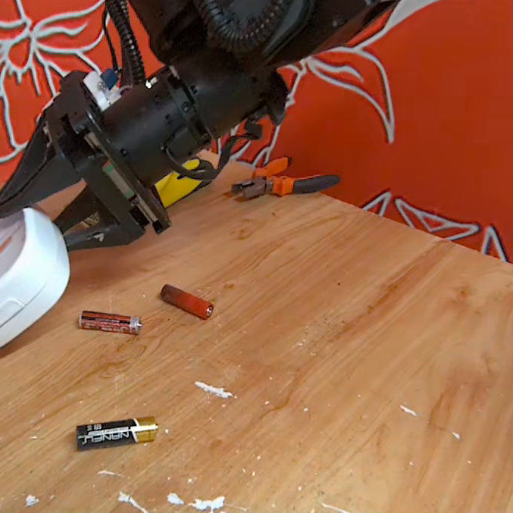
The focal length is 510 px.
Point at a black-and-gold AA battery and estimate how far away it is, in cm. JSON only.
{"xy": [135, 429], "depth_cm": 31.6}
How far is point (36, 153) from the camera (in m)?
0.347
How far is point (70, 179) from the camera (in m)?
0.342
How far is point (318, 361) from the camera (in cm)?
40.2
